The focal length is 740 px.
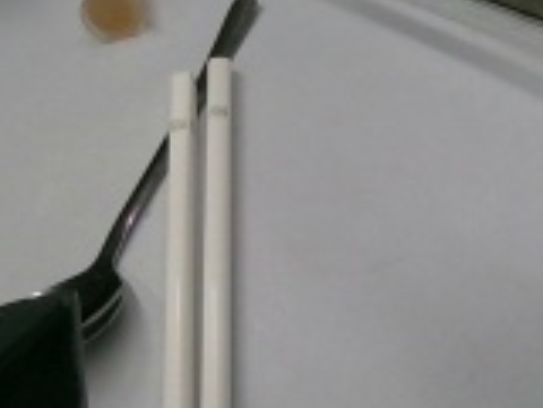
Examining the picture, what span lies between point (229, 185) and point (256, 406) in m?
0.073

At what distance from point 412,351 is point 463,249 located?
31 mm

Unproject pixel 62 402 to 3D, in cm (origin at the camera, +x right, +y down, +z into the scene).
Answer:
(-2.2, 2.1, 8.0)

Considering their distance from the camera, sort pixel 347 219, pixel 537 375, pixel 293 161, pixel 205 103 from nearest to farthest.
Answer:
pixel 537 375, pixel 347 219, pixel 293 161, pixel 205 103

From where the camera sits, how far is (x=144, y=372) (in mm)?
168

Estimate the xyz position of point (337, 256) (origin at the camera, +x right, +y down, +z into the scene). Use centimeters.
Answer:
(1.6, 1.3, 17.9)

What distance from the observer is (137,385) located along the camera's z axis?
165 mm

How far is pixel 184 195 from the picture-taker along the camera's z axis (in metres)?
0.209

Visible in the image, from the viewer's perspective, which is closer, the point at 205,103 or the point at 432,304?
the point at 432,304

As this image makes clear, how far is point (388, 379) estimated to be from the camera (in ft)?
0.490

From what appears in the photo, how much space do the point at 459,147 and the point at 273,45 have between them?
9.0cm

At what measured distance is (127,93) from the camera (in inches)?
10.24

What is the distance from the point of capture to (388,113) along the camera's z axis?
0.710ft

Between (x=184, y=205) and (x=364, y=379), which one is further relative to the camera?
(x=184, y=205)

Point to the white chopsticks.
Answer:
(201,365)

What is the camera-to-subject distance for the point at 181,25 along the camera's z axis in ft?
0.943

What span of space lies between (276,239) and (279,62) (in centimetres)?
8.4

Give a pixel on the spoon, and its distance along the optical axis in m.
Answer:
(123,236), 0.203 m

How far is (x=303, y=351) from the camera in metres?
0.161
